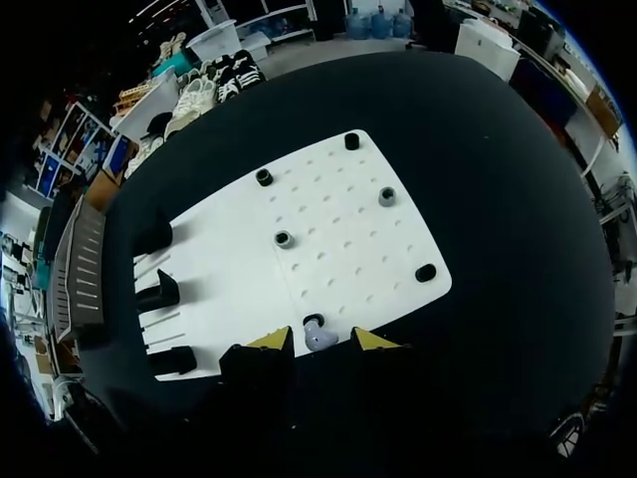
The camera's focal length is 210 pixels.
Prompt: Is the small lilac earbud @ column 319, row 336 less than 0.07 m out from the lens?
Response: no

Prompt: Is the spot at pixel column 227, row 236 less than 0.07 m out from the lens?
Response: no

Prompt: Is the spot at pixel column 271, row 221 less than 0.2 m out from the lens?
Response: yes

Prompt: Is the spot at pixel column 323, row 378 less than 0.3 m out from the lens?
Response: yes

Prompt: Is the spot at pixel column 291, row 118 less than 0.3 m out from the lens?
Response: yes

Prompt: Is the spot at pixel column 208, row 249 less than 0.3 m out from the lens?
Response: yes

